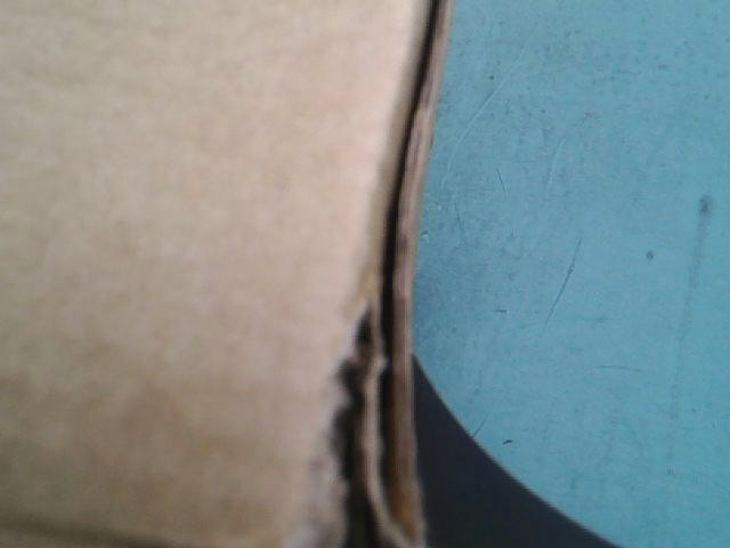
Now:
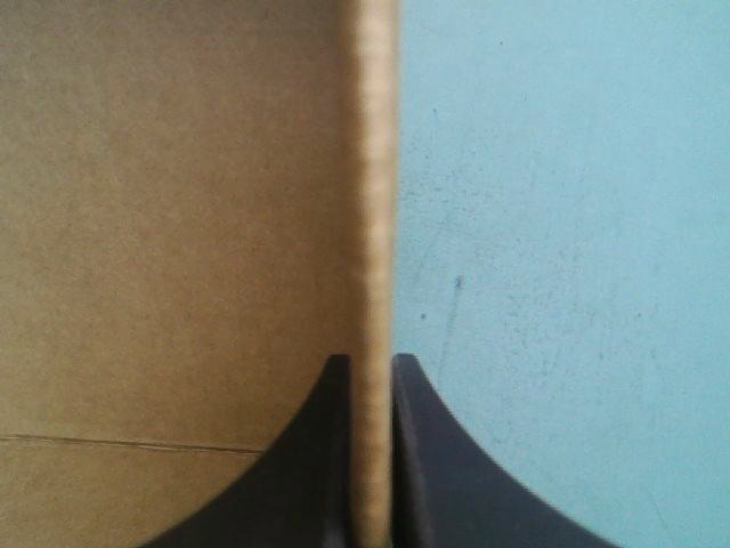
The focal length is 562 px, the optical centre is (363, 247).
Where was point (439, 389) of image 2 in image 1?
[683, 371]
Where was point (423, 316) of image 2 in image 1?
[651, 256]
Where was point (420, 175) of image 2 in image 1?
[634, 44]
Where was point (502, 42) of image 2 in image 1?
out of view
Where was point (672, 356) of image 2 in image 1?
out of view
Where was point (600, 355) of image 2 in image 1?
out of view
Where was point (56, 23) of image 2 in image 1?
out of view
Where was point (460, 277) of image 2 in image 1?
[706, 198]
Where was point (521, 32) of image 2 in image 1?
out of view
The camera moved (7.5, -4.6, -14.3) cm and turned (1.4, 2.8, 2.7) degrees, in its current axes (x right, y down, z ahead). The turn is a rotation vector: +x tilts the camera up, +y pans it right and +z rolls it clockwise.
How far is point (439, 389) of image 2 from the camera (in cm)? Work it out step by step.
Same point in image 1: (683, 371)
Lens distortion: small
With the camera's turn undone = (683, 371) rotated by (-1.4, -2.8, -2.7) degrees = (655, 368)
Disparity in x = 655 - 439 = 216 px
Pixels from centre = 655 - 363 = 292 px
Depth = (focal length × move right - pixels from centre × move ahead) / disparity = (562 × 7.5 - 292 × (-14.3)) / 216 = (4215 - (-4175.6)) / 216 = 8390.6 / 216 = 38.8 cm
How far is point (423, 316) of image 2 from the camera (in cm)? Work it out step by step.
Same point in image 1: (651, 256)
Lens distortion: small
With the camera's turn undone = (651, 256) rotated by (-1.4, -2.8, -2.7) degrees = (618, 257)
Disparity in x = 618 - 423 = 195 px
Pixels from centre = 618 - 363 = 255 px
Depth = (focal length × move right - pixels from centre × move ahead) / disparity = (562 × 7.5 - 255 × (-14.3)) / 195 = (4215 - (-3646.5)) / 195 = 7861.5 / 195 = 40.3 cm
